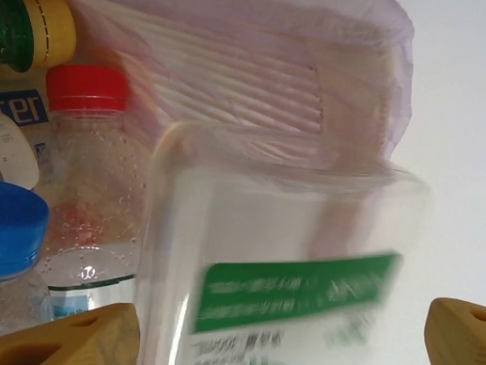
- To get the tool pointing straight at the yellow cap @ x=56, y=30, which way do I go and by how much in millimetres? Answer in a sentence.
- You'd go 87 mm to the left and 63 mm up.
- In gripper terms, how much left/right and up/down until the tool tip points at the blue cap @ x=6, y=228 in millimetres? Reply in plain English.
- 79 mm to the left and 15 mm up in the end effector's frame.
- Gripper needs to face the red-capped bottle @ x=86, y=171. What's the shift across and up/down in millimetres? Answer in a sentence.
- Slide 91 mm to the left and 2 mm up.
- How far ahead of the fingertips, in the direction they point, is the blue cap @ x=6, y=228 in millimetres? Tell me briefly.
- About 18 mm.
- How much more must the gripper move forward for its fingers to be level with the red-capped bottle @ x=86, y=171 in millimetres? Tell me briefly.
- Estimated 87 mm.
